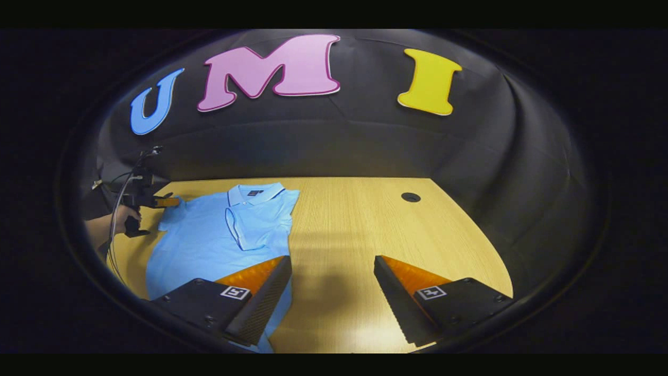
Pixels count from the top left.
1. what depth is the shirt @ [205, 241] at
0.242 metres
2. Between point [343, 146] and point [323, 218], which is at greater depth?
Point [343, 146]
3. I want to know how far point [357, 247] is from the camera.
0.270 metres
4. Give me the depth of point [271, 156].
0.462 metres
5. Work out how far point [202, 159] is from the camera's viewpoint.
0.421 metres
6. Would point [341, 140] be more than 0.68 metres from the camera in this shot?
Nope
